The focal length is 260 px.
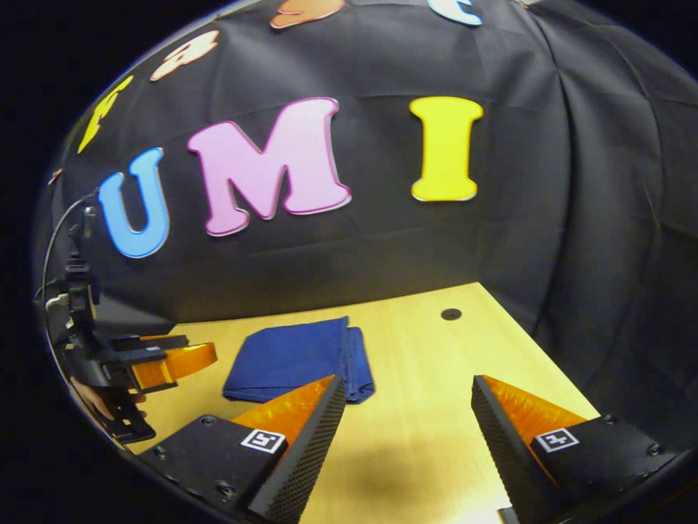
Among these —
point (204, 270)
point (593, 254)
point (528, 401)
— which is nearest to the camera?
point (528, 401)

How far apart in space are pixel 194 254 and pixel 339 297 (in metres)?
0.43

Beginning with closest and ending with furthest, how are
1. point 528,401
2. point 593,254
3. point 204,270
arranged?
point 528,401
point 593,254
point 204,270

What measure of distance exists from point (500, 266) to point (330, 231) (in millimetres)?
483

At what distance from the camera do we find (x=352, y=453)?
0.956ft

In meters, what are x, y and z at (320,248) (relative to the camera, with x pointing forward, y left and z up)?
(0.616, 0.070, 0.038)

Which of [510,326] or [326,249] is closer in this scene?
[510,326]

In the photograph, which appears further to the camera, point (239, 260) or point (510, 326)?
point (239, 260)

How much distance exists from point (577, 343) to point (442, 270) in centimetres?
48.3

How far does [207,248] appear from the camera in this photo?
590 mm

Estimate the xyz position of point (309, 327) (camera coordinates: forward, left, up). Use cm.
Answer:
(61.3, 10.4, -18.3)

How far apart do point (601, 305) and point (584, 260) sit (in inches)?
5.69

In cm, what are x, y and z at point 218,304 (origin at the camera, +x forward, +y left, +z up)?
(72.4, 42.5, -14.3)

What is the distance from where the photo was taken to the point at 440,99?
17.51 inches

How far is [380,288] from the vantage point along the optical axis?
686 millimetres

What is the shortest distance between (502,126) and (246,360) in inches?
35.81

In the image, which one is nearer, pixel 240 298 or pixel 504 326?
pixel 504 326

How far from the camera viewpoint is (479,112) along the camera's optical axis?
0.45 meters

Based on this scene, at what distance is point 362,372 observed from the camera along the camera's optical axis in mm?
426

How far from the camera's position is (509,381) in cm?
33.8

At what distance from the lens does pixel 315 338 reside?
0.56 metres

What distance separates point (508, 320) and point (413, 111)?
0.60 meters

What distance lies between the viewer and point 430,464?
9.47 inches
